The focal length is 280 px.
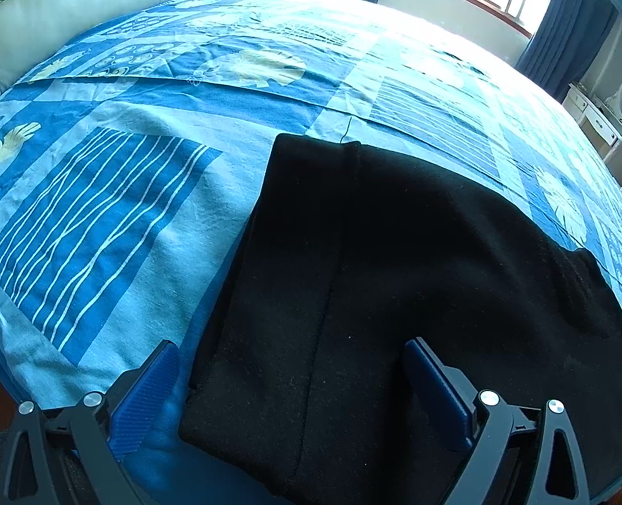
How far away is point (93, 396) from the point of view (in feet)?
0.18

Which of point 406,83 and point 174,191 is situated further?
point 406,83

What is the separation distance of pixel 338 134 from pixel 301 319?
0.489ft

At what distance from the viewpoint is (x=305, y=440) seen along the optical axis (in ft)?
0.29

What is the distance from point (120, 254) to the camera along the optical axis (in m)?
0.12

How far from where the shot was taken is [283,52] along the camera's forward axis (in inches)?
11.66

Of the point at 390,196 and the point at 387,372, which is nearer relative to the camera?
the point at 387,372

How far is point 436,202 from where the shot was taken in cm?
14.1

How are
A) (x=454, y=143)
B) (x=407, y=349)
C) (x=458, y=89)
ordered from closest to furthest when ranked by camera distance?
(x=407, y=349)
(x=454, y=143)
(x=458, y=89)

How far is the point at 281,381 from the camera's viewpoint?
0.329ft

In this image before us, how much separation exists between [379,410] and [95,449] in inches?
4.19

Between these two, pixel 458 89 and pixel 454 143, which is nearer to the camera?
pixel 454 143

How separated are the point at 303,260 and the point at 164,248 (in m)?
0.07

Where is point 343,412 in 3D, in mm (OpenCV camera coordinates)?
(15, 66, 100)

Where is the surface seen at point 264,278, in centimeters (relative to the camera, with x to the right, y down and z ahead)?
(-2.1, 1.2, 12.2)

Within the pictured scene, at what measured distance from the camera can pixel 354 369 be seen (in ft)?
0.37

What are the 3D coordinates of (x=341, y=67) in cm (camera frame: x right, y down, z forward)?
(4.2, -23.1, 28.7)

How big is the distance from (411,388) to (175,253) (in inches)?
5.15

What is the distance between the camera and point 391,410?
0.10 meters

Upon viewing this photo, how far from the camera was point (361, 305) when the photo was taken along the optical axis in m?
0.13

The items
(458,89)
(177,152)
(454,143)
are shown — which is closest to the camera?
(177,152)

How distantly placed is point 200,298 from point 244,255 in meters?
0.03

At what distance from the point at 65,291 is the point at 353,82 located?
32.2cm
